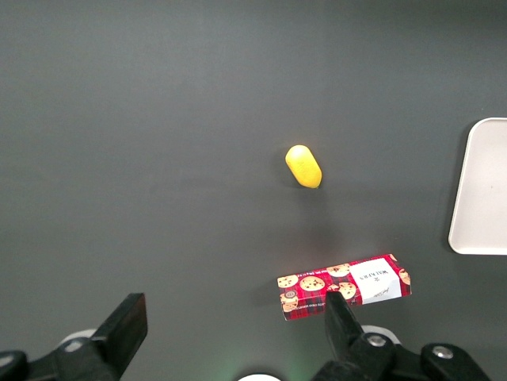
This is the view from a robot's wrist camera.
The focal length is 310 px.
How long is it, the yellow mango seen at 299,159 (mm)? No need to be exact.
85 mm

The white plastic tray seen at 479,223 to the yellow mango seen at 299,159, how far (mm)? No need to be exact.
390 mm

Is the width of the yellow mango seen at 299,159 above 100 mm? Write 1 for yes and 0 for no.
0

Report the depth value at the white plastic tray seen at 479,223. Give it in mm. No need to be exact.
598 mm

